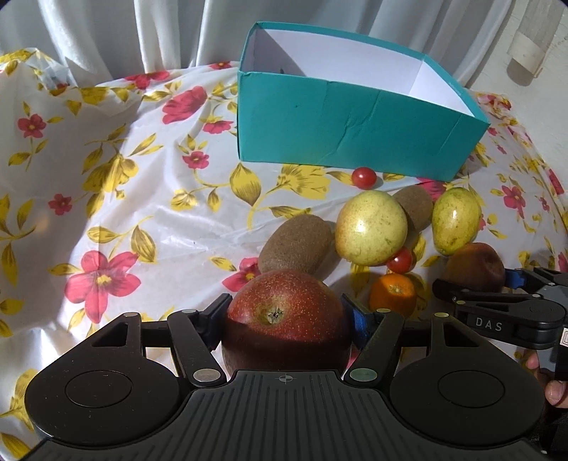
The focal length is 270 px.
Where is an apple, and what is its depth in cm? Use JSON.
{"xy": [284, 321], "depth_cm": 10.1}
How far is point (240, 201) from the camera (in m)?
0.26
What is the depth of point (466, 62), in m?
0.49
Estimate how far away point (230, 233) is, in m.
0.23
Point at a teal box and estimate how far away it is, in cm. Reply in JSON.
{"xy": [324, 96], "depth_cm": 21.1}
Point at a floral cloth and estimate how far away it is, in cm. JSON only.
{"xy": [131, 204], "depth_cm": 23.7}
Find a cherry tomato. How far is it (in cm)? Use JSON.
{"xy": [364, 178], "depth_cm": 26.7}
